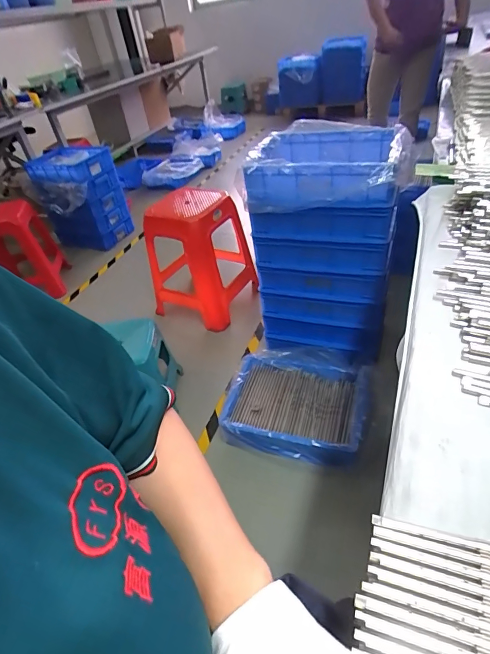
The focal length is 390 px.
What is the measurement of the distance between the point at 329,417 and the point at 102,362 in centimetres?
100.5

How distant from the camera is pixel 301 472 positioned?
115.6 cm

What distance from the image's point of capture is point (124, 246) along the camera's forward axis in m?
2.495

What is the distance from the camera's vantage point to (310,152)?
1371 millimetres

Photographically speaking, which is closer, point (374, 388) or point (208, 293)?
point (374, 388)

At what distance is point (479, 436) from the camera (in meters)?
0.355

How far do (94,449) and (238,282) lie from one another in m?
1.703

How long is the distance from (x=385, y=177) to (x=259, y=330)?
0.854 metres

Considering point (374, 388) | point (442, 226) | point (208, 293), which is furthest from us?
point (208, 293)

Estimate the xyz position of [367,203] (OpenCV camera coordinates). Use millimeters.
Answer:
(319, -322, 1021)

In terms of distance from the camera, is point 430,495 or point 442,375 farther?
point 442,375

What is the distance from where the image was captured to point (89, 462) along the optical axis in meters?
0.204

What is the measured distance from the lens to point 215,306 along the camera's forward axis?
1621 millimetres

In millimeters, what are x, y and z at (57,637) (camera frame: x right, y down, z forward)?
(-69, 115, 145)

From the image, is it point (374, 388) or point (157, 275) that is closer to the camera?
point (374, 388)

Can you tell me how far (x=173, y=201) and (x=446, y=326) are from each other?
4.624ft

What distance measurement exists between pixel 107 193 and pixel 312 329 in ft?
5.438

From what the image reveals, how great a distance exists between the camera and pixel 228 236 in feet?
8.732

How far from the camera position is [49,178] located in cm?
228.3

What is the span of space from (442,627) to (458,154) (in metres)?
0.889

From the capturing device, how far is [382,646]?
248 mm

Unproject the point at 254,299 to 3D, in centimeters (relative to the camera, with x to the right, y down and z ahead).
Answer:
(4.1, -12.4, 180.9)

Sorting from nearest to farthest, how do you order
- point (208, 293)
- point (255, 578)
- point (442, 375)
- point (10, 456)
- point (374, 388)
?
point (10, 456) → point (255, 578) → point (442, 375) → point (374, 388) → point (208, 293)
